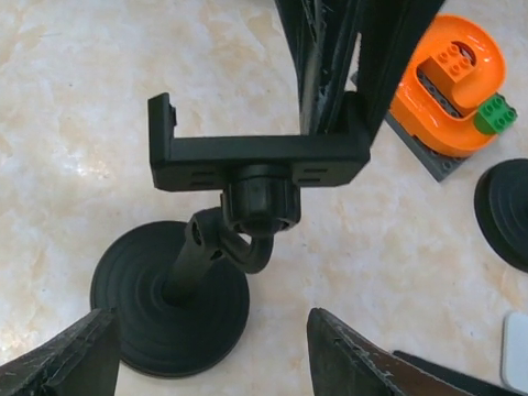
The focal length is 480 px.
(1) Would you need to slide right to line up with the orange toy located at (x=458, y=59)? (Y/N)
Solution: Y
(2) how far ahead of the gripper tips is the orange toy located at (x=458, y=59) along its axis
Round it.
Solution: 35 centimeters
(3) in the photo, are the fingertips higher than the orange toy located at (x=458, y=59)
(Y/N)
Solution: N
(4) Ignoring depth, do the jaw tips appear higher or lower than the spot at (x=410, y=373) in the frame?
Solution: higher
